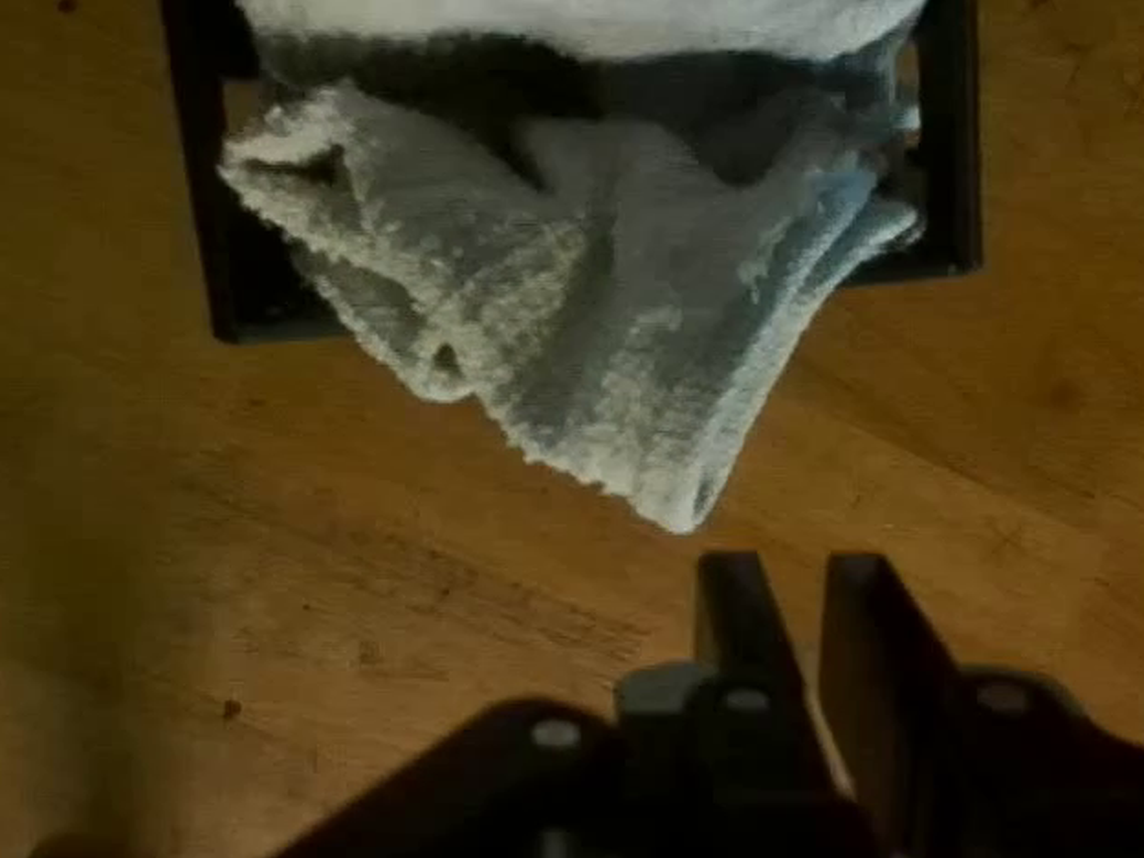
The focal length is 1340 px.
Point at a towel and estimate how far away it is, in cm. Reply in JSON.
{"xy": [626, 288], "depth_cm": 20.2}
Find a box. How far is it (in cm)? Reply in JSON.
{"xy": [956, 158], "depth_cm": 23.2}
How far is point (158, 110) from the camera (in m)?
0.354
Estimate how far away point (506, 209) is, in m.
0.208
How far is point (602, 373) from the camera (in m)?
0.201
